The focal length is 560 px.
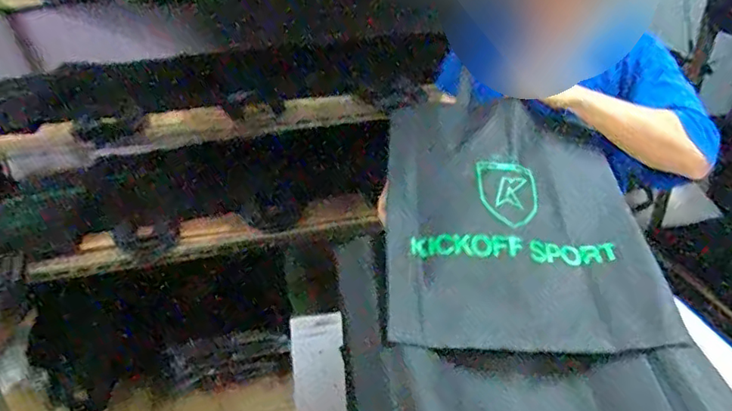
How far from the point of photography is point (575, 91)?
2.956 feet

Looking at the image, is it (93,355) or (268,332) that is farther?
(268,332)

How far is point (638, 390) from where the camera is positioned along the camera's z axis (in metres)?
0.65

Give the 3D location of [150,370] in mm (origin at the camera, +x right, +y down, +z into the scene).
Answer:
(-731, 559, 1894)

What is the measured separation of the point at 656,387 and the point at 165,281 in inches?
54.80

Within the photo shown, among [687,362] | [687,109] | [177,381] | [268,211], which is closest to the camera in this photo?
[687,362]

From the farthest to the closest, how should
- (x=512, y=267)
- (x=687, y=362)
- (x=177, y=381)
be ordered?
1. (x=177, y=381)
2. (x=512, y=267)
3. (x=687, y=362)

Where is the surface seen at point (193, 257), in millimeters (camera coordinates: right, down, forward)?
(-492, 148, 1593)

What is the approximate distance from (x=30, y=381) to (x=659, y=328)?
1808 mm

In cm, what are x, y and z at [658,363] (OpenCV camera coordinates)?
(34.7, 18.8, 66.5)

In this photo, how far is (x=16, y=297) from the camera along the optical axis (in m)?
1.42

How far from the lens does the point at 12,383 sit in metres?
1.73

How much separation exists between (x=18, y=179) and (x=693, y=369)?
46.49 inches

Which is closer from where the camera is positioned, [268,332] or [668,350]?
[668,350]

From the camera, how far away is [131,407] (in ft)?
6.28

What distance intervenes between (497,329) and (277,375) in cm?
145.7

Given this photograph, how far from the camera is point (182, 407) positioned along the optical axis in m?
1.96

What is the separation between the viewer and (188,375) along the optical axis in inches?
76.51

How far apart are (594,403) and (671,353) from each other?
0.11 meters

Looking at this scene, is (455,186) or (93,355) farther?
(93,355)

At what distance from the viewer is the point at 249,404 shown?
6.627ft

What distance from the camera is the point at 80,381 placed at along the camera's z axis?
181.9 centimetres

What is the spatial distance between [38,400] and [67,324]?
1.038 ft
